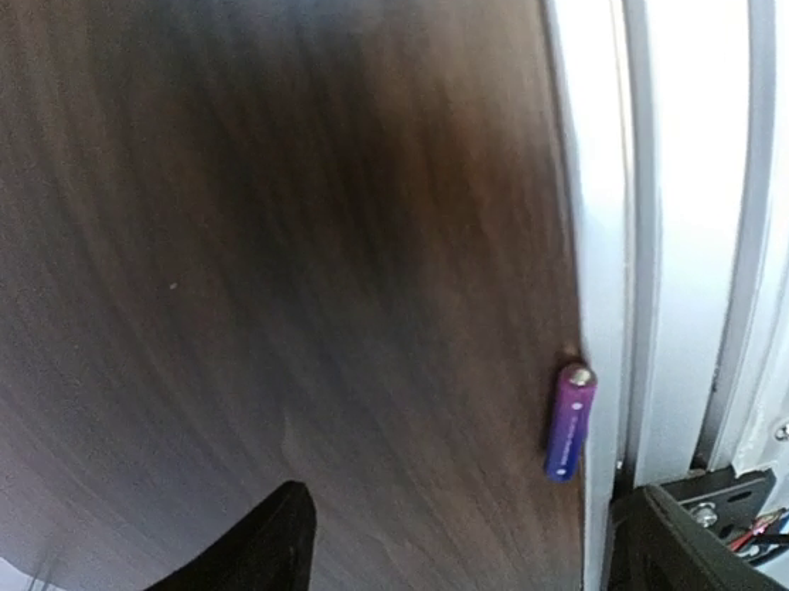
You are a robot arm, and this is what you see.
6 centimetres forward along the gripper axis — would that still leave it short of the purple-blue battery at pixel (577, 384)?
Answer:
no
